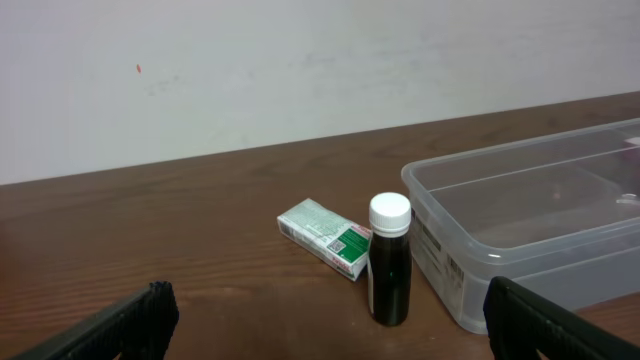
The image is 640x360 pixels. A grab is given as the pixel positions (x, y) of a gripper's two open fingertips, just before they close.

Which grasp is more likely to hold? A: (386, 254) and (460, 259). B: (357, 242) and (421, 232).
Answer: B

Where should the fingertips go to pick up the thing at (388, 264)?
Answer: [[356, 237], [424, 240]]

